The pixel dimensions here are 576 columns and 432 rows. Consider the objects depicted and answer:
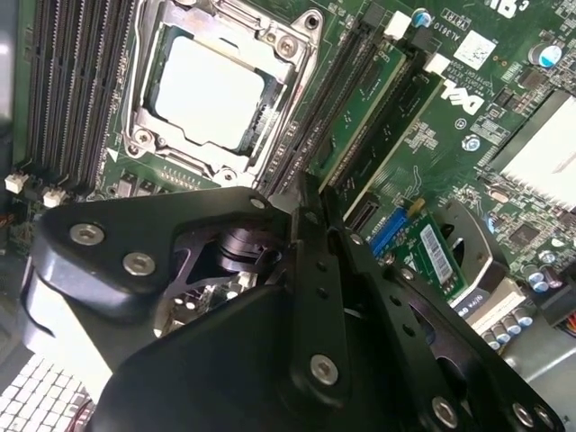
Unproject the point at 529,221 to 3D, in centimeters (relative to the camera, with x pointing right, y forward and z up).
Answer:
(13.1, 19.1, -0.5)

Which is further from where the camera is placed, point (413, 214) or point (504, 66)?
point (413, 214)

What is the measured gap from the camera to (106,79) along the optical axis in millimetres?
166

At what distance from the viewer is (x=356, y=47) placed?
0.496 ft

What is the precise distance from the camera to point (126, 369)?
5.7 centimetres

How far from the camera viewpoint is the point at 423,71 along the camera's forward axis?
143mm

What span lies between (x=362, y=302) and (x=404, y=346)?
23 mm

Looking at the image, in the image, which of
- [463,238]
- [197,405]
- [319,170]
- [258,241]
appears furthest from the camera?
[319,170]

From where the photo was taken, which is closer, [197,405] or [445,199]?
[197,405]

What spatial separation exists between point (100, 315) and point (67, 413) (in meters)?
0.163

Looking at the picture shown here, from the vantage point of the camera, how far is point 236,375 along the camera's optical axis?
64mm

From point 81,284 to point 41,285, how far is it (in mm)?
11

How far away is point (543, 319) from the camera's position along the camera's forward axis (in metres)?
0.222

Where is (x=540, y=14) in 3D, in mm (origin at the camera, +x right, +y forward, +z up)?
(101, 141, 79)

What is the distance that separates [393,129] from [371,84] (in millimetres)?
21

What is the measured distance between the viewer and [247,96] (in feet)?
0.529

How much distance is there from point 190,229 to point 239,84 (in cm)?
9.0

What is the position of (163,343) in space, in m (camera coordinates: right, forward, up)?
(-0.022, 0.064, -0.024)

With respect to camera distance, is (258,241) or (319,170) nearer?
(258,241)

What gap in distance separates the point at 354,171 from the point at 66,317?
0.135m

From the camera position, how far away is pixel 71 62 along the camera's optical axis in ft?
0.538

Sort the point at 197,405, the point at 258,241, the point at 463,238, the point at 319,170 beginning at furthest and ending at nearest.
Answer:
the point at 319,170 > the point at 463,238 > the point at 258,241 > the point at 197,405

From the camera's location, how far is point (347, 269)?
0.371ft
